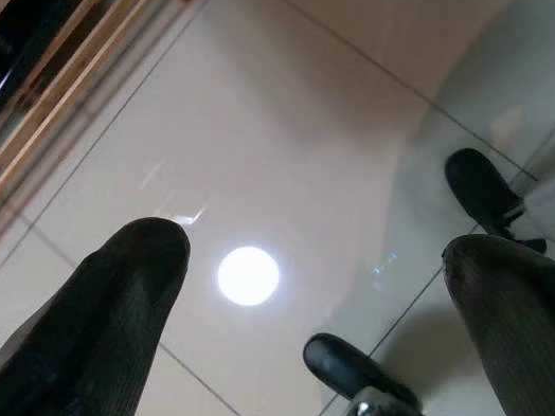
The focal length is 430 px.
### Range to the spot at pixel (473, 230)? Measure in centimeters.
64.7 centimeters.

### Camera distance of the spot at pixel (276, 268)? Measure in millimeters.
677 millimeters.

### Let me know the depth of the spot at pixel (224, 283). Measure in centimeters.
68.6 centimeters.

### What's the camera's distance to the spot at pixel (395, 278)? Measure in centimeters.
65.0 centimeters.

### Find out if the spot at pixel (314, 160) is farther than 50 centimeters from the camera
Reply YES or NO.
YES.

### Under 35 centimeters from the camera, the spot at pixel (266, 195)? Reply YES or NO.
NO.

